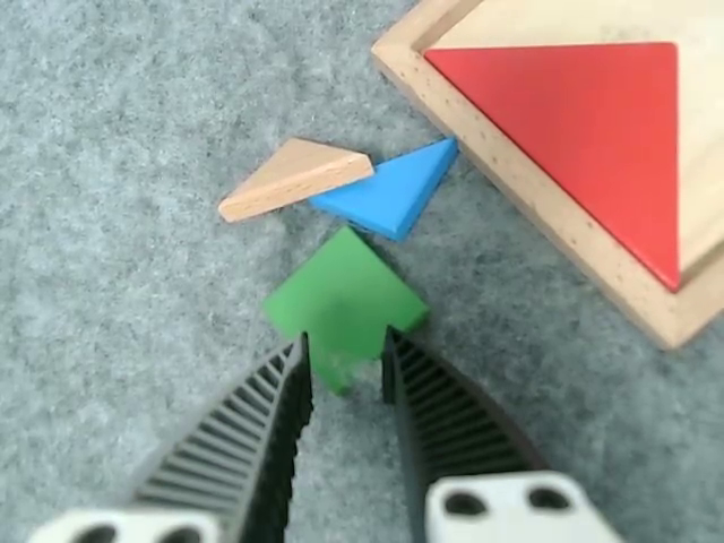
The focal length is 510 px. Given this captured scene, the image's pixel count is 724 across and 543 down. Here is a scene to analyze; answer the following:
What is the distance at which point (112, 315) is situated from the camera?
0.158 meters

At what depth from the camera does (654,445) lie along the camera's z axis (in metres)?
0.126

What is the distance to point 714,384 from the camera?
12.4 centimetres

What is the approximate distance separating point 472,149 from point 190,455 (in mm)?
98

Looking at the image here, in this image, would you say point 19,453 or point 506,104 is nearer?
point 506,104

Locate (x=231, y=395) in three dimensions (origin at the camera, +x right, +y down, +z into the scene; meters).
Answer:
(-0.024, 0.026, 0.102)

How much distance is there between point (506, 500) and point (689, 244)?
3.46 inches

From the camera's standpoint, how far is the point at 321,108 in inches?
6.06

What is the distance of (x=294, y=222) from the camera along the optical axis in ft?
0.489

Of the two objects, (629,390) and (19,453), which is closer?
(629,390)

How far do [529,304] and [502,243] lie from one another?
0.67 inches

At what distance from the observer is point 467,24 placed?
14.3 cm

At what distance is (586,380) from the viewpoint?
0.129 metres

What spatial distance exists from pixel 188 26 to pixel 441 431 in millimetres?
149

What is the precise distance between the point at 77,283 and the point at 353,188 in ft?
0.306

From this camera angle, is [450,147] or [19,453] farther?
[19,453]

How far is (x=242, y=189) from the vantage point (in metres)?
0.143

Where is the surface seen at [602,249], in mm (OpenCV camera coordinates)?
(60, -4, 124)

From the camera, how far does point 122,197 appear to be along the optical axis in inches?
6.44

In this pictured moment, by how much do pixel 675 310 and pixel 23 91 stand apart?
21.0 centimetres

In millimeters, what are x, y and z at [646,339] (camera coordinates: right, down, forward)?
(73, 18, 128)
